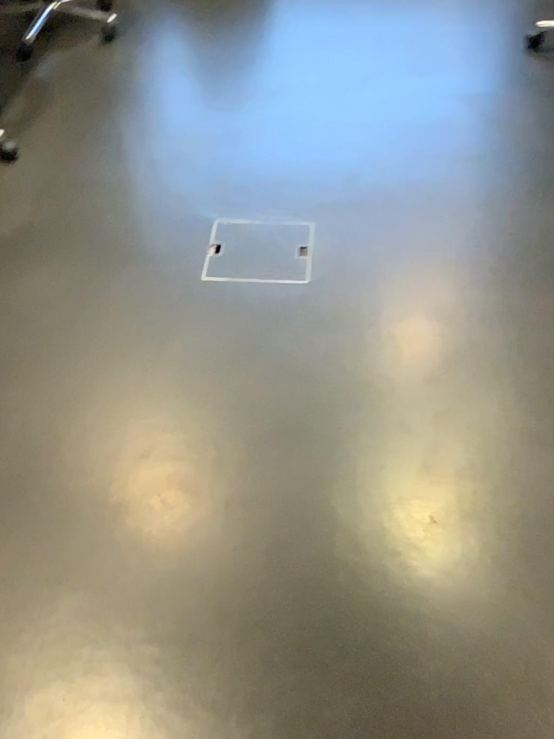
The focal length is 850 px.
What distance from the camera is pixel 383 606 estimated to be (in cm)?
151

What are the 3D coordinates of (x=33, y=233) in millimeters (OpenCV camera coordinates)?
(-691, -387, 2388)

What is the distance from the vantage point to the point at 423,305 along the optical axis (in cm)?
213

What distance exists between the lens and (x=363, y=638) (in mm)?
1464

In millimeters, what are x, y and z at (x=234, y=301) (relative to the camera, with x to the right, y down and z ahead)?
(-107, -172, 2149)

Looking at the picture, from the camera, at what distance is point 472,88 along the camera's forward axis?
9.97 ft

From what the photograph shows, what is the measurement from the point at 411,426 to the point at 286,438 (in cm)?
27

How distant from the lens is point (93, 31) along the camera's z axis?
3.49m

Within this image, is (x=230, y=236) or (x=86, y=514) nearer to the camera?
(x=86, y=514)

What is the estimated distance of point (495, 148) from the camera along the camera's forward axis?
2718 mm

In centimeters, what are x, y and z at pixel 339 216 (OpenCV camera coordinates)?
(18, -44, 244)

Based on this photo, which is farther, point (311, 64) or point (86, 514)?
point (311, 64)

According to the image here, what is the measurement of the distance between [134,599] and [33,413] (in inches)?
21.2

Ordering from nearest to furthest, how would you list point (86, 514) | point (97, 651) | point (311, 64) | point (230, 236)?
point (97, 651) < point (86, 514) < point (230, 236) < point (311, 64)

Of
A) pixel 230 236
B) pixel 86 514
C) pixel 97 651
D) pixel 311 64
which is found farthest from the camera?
pixel 311 64

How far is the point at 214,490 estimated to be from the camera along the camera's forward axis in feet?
5.58

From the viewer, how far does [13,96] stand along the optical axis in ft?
10.0

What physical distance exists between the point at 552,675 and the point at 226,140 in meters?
1.94

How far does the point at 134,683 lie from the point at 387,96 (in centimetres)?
226

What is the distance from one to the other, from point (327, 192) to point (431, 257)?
16.8 inches

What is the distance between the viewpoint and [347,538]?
1.62 metres

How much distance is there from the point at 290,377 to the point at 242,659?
69cm
